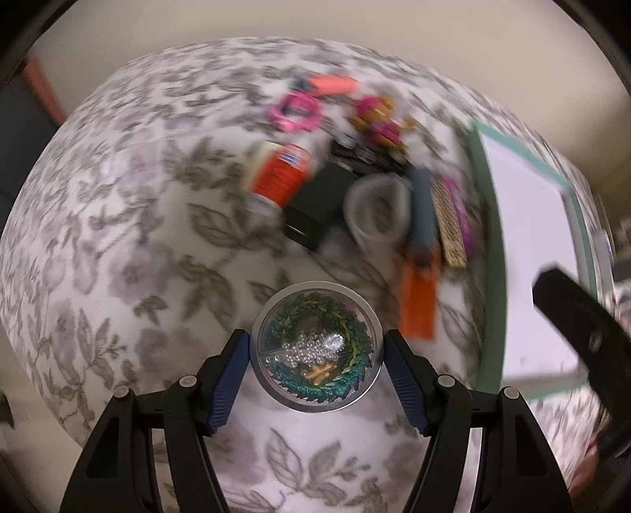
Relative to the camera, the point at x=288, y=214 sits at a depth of 0.151 m.
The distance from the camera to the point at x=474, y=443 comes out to 0.139 m.
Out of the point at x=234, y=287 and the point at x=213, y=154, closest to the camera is the point at x=234, y=287.
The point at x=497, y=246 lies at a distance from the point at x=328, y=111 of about 0.217 m.
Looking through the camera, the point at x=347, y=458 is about 0.137 m away.
